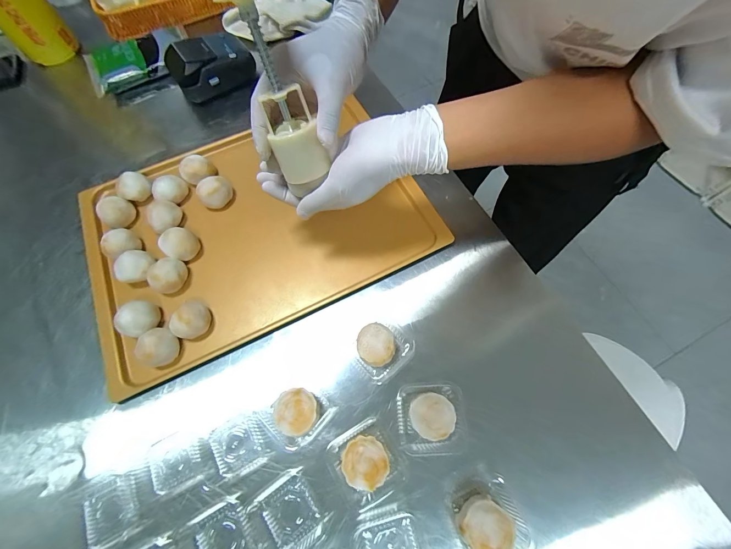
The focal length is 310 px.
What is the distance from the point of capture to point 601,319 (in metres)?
1.31

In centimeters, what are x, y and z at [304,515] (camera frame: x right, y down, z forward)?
(-5.8, 22.9, 29.9)

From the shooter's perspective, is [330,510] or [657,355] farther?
[657,355]

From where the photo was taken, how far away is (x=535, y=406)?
1313 millimetres

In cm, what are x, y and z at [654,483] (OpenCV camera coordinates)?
(97.5, 70.6, 106.3)

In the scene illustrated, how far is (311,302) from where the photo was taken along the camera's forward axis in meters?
0.38

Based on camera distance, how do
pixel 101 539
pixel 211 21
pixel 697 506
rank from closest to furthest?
pixel 101 539 → pixel 211 21 → pixel 697 506

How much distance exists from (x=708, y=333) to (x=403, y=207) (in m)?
1.55

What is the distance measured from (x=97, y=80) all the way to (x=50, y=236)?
30.0 centimetres

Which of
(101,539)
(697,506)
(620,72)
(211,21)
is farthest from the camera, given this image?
(697,506)

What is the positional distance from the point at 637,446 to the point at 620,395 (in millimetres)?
181

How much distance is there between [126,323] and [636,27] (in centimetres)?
50.1

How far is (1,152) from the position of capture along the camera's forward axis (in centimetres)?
62.8

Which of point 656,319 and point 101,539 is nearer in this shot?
point 101,539

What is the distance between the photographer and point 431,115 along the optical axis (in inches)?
11.14

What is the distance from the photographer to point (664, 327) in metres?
1.26

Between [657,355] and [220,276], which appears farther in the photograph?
[657,355]

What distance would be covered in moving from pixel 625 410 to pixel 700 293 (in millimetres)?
577

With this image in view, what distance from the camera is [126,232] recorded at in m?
0.41

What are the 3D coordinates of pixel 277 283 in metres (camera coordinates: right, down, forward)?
(-0.112, 0.011, 0.399)

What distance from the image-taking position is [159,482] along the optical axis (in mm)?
312

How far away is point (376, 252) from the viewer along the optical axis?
0.41m

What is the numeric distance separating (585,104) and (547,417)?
1357mm
